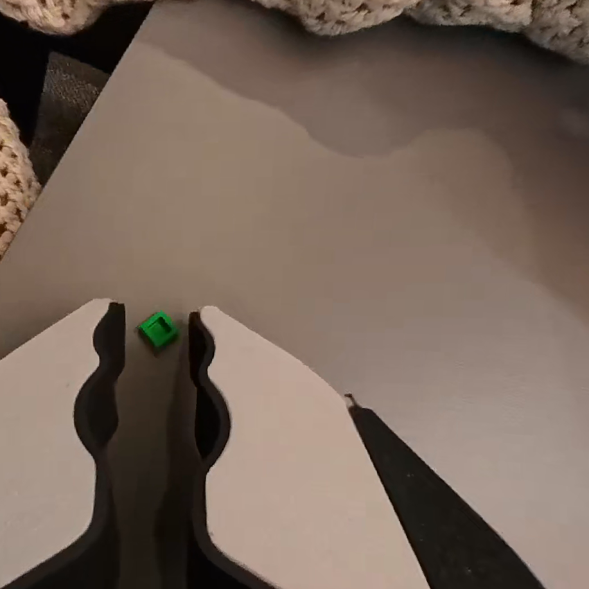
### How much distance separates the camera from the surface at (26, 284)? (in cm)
13.9 cm

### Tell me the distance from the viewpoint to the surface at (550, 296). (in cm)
18.2 cm

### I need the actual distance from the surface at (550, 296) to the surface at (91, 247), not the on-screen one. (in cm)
13.0 cm

